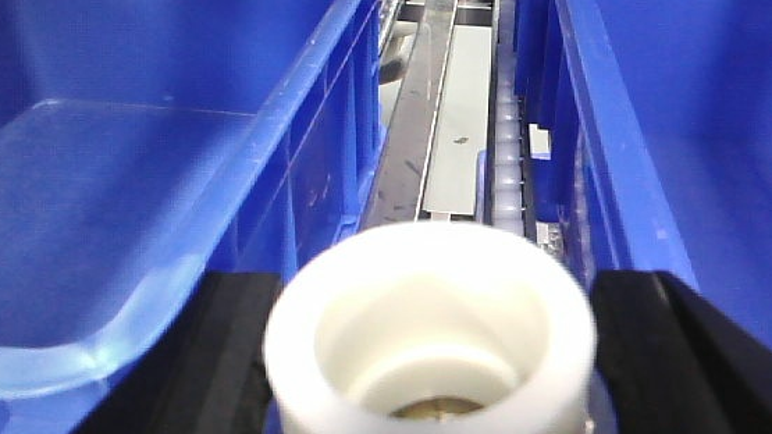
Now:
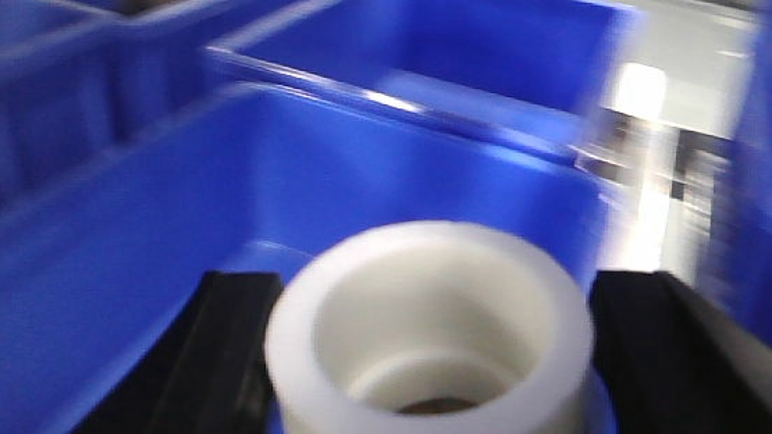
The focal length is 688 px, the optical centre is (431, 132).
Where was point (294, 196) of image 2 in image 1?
[68, 40]
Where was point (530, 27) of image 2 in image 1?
out of view
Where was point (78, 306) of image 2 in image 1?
out of view
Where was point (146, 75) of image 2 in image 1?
out of view
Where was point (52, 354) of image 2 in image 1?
out of view
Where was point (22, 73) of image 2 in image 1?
out of view
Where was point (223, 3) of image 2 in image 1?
out of view
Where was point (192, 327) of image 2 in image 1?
on the gripper
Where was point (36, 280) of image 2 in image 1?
out of view
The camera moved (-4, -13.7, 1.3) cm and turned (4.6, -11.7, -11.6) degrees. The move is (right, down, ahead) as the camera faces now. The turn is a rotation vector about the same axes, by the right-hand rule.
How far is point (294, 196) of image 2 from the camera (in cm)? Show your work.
In image 1: (68, 40)
Lens distortion: small
Without the rotation = (68, 40) rotated by (-4.6, 11.7, 11.6) degrees = (252, 49)
Disparity in y = 49 - 196 = -147 px
Pixels from centre = 49 - 132 = -83 px
Depth = (focal length × move down - pixels from centre × move ahead) / disparity = (688 × (-13.7) - (-83) × 1.3) / (-147) = (-9425.6 - (-107.9)) / (-147) = -9317.7 / (-147) = 63.4 cm
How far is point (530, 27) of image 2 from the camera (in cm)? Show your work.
In image 1: out of view, so can't triangulate
Depth by eye ≈ 99.7 cm
